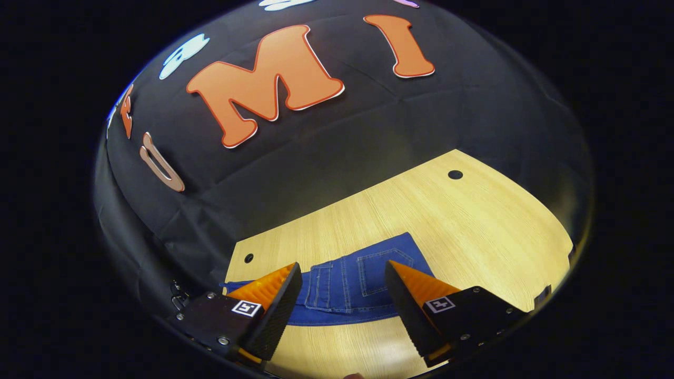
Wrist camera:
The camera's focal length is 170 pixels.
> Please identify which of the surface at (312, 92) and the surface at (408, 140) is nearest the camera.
surface at (312, 92)
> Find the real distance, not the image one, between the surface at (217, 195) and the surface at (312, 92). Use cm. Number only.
48.4
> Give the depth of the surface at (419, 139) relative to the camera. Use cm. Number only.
50.5
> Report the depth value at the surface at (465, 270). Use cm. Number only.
24.3
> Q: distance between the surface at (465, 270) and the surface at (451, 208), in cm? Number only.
21.1
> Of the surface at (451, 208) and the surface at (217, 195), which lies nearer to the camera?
surface at (451, 208)
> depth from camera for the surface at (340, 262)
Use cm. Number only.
36.4
